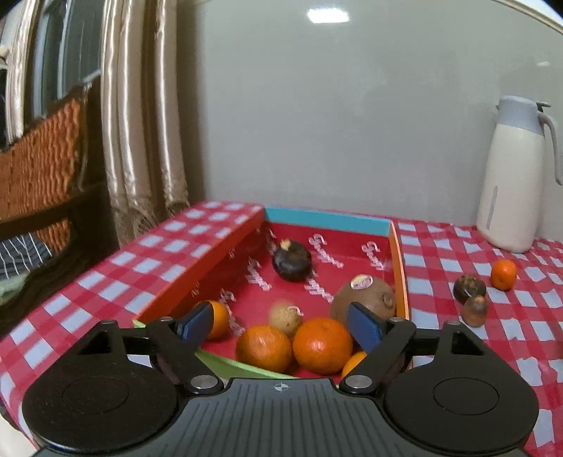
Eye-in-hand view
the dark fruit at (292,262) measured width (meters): 0.04
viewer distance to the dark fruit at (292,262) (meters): 0.28
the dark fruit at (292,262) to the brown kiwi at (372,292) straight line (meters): 0.11
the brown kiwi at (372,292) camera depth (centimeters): 18
